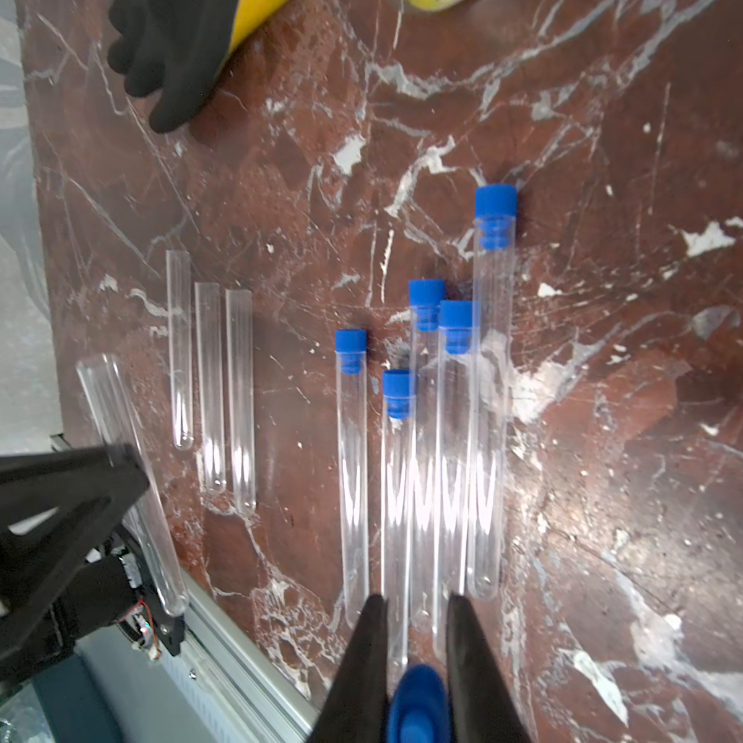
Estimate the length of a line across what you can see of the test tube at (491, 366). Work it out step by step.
Physical span ≈ 16.0 cm
Edges: (486, 598), (496, 185)
Apparent span = √((496 − 486)² + (598 − 185)²) = 413 px
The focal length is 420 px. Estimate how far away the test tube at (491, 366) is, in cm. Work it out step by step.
Distance = focal length × physical span ÷ apparent span = 420 × 16.0 ÷ 413 = 16.3 cm
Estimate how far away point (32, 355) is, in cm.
58.8
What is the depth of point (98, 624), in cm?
41.7
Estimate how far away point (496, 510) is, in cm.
18.0
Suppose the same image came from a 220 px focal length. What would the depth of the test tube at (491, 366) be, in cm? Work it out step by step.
Distance = focal length × physical span ÷ apparent span = 220 × 16.0 ÷ 413 = 8.5 cm
